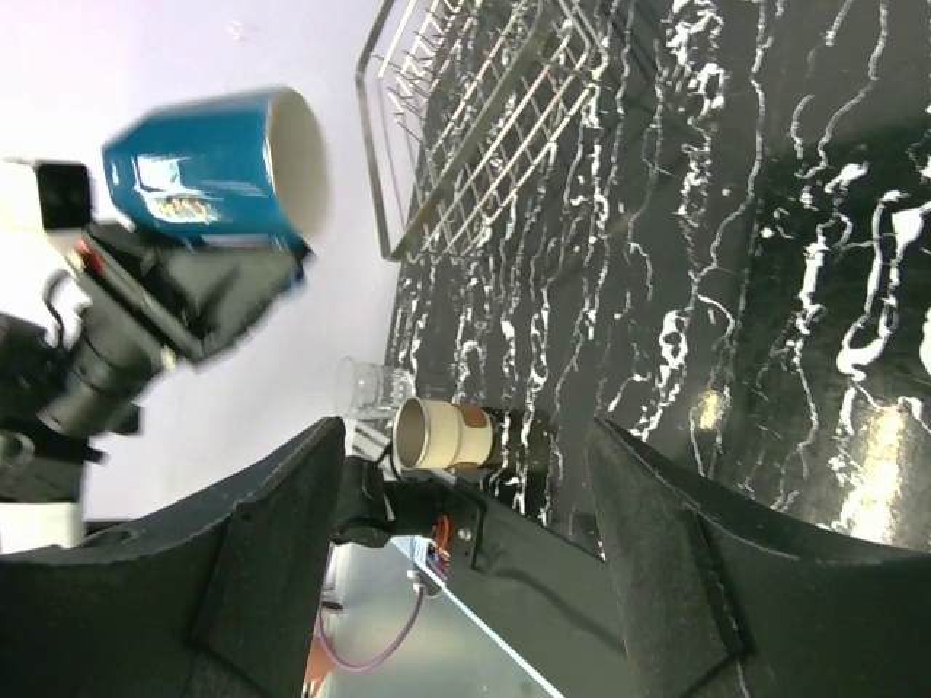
Q: For an observer opposite the camera and looking at it, does the blue cup at [221, 167] appear to the left of the beige cup at [438, 435]?
A: No
Q: If this photo were converted to a disparity image with closer points shown lighter, which would be lighter, the beige cup at [438, 435] or the blue cup at [221, 167]?
A: The blue cup
